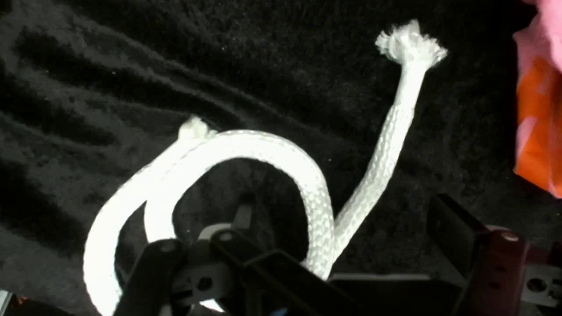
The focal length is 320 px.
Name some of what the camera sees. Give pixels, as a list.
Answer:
- white rope (318, 206)

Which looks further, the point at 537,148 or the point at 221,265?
the point at 537,148

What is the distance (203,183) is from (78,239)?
0.071m

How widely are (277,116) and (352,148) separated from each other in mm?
45

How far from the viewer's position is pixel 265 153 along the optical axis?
0.498 ft

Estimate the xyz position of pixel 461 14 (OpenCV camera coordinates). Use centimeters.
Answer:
(9.5, -7.8, 17.1)

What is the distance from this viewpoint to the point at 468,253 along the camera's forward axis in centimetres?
12.7

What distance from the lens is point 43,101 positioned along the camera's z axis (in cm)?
15.9

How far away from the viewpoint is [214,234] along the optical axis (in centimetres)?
11.6

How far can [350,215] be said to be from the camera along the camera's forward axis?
173mm

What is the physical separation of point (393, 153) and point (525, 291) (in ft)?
0.263

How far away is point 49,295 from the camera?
0.169m

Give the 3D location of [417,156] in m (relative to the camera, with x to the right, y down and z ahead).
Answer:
(0.076, -0.002, 0.181)

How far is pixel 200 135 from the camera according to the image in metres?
0.164

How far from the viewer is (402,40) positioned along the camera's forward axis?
0.541 feet

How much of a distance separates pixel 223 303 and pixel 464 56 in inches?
6.75

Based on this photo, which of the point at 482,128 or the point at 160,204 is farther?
the point at 482,128
